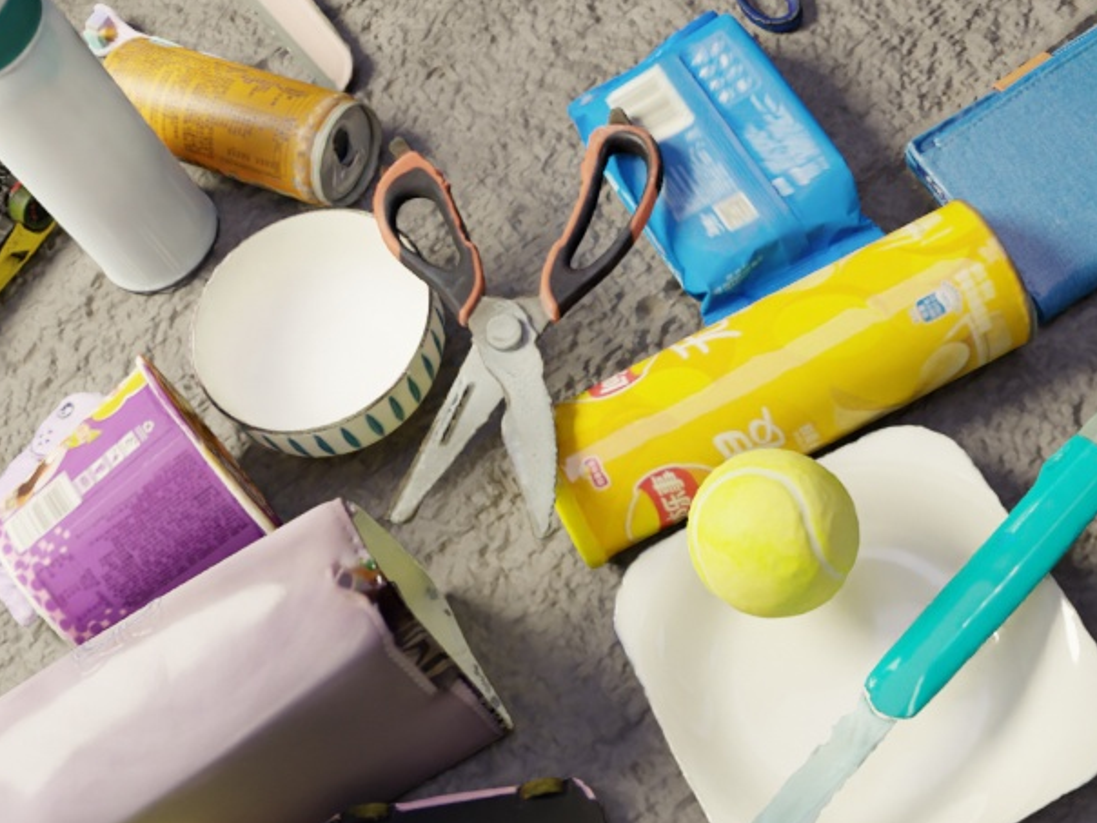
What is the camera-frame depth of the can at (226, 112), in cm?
85.7
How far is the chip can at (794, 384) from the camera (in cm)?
70.7
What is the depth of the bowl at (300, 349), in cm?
77.3
